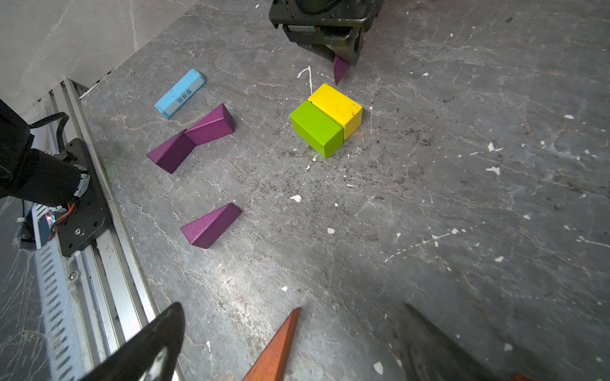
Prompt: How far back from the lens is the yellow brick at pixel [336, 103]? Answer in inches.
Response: The camera is 9.6 in from the yellow brick at pixel [336, 103].

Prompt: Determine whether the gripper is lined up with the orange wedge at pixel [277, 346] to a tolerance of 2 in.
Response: nope

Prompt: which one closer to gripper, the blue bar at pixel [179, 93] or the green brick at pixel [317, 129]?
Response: It would be the green brick.

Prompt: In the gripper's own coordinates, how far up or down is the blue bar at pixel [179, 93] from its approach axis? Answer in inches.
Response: The up/down move of the end effector in its own frame that lines it up with the blue bar at pixel [179, 93] is 2.6 in up.

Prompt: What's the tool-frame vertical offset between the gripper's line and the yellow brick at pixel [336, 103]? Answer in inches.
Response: Move 2.5 in up.

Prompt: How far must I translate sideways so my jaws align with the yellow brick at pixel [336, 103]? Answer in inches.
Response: For the yellow brick at pixel [336, 103]: 1.8 in to the right.

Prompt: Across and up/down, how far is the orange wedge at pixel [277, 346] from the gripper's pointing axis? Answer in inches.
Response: The in-plane displacement from the gripper axis to the orange wedge at pixel [277, 346] amounts to 0.6 in to the left and 3.6 in down.

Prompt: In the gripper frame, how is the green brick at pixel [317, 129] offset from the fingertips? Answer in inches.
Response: The fingertips will meet the green brick at pixel [317, 129] after a gripper-frame move of 0.9 in to the right, 1.5 in up and 7.0 in forward.

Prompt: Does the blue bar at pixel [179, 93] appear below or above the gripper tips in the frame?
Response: The blue bar at pixel [179, 93] appears above the gripper tips in the frame.

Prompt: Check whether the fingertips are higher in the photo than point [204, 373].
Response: Yep.

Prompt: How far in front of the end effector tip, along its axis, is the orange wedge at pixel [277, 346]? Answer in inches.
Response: 1.5 in along the approach axis.

